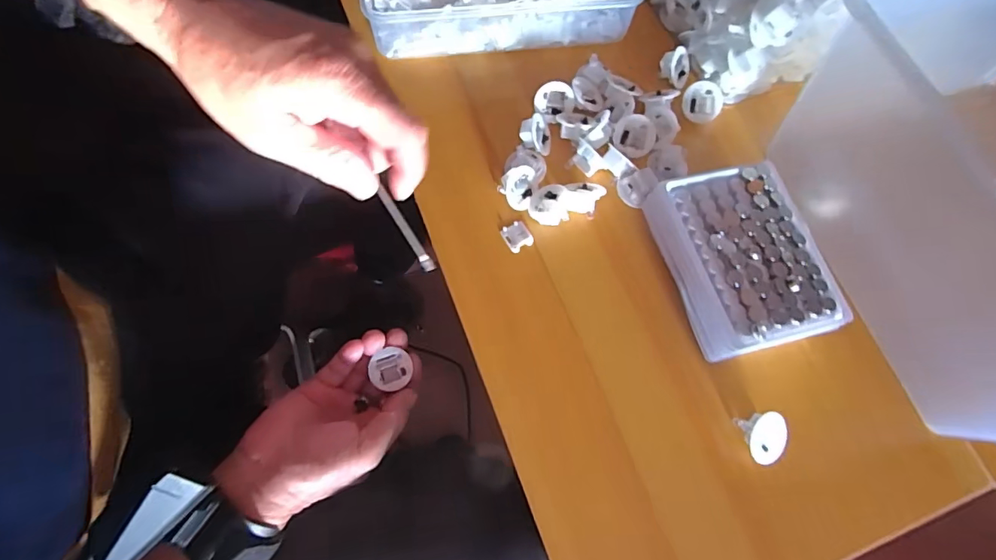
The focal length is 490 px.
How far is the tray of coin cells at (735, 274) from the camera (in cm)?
34.8
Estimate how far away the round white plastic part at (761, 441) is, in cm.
32.2
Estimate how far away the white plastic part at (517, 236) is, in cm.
37.7
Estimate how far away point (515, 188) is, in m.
0.369
